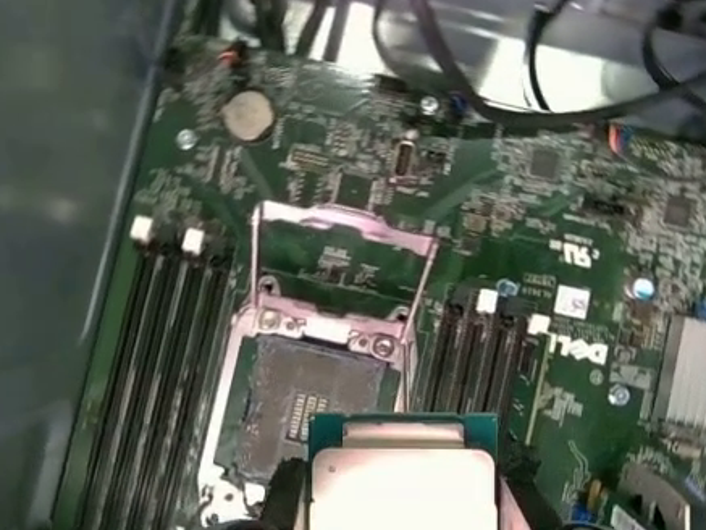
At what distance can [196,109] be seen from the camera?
26.5cm

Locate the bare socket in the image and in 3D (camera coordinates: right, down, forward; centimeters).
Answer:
(314,398), at (-1.5, 5.3, 26.0)

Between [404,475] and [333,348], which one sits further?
[333,348]

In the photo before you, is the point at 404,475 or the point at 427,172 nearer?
the point at 404,475

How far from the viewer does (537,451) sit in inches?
10.31

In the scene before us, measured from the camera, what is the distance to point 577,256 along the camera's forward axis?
262 mm

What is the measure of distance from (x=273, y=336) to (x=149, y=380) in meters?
0.054

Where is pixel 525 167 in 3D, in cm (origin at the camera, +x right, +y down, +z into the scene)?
(7.2, -4.1, 26.3)

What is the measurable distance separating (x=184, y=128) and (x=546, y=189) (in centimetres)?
15.3

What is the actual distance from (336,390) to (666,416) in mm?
129

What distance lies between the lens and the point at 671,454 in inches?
10.27

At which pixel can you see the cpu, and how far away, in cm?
(403,517), 15.0 cm

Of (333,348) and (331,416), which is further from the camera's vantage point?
(333,348)

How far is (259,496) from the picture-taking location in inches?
10.29

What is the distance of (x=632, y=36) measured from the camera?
27.6 cm

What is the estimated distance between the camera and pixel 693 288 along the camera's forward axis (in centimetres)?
26.1

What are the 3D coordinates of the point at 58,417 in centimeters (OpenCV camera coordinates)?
(-11.5, 5.9, 25.5)

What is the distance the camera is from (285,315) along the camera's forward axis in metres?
0.259
